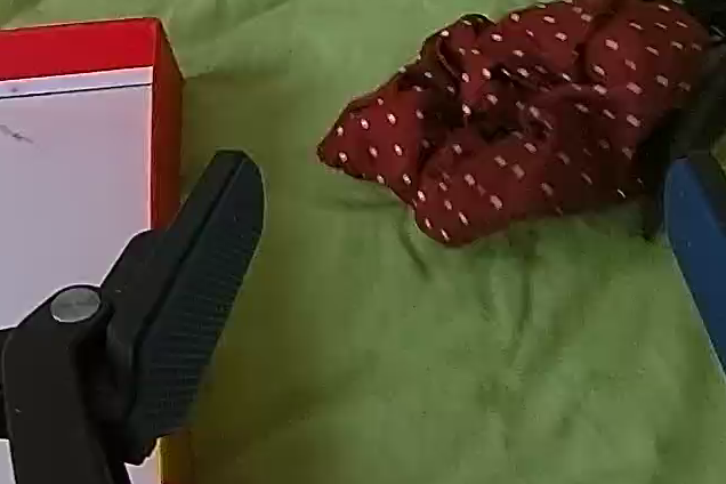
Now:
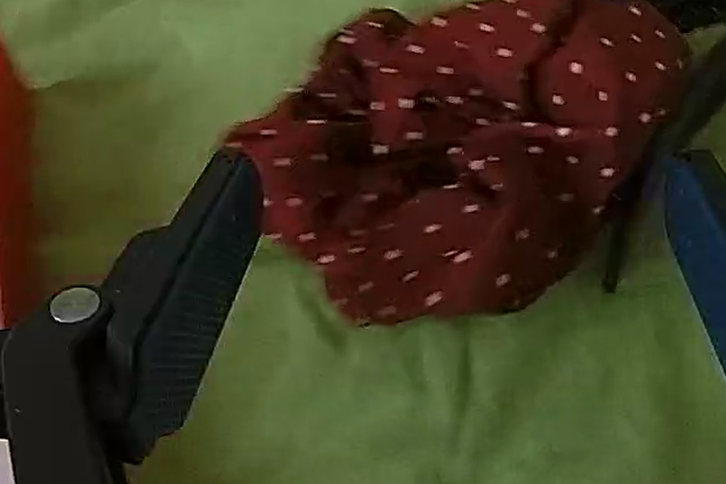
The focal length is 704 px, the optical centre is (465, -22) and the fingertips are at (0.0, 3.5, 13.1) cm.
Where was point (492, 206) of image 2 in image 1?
[546, 147]
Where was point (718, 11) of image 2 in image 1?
out of view
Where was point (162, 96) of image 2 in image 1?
[291, 86]
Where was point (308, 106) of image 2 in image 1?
[410, 83]
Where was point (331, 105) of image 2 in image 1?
[429, 81]
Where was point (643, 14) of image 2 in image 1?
[671, 11]
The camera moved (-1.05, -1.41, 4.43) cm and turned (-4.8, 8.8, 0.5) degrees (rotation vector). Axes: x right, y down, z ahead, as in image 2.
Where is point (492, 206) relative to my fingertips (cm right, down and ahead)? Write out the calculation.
In image 1: (546, 147)
Lens distortion: small
Corrected for the turn = (546, 147) rotated by (4.8, -8.8, -0.5) degrees = (438, 85)
Parallax in y = 85 - 206 = -121 px
Pixels from centre = 85 - (-22) = 107 px
Depth = (focal length * move down - pixels from centre * move ahead) / parallax = (704 * (-1.41) - 107 * 4.43) / (-121) = (-992.64 - 474.01) / (-121) = -1466.65 / (-121) = 12.1 cm
Right of the camera ≈ 0.5 cm
Down from the camera ≈ 4.1 cm
From the fingertips = (right, down, depth) - fingertips = (0.5, 4.1, 12.1) - (0.0, 3.5, 13.1) = (0.5, 0.6, -1.0) cm
Between the fingers? yes
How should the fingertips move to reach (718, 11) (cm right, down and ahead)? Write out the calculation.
In image 1: out of view, so can't triangulate
Depth ≈ 17.1 cm
Right of the camera ≈ 6.4 cm
Down from the camera ≈ 0.8 cm
From the fingertips = (right, down, depth) - fingertips = (6.4, 0.8, 17.1) - (0.0, 3.5, 13.1) = (6.4, -2.7, 4.0) cm
Between the fingers? no
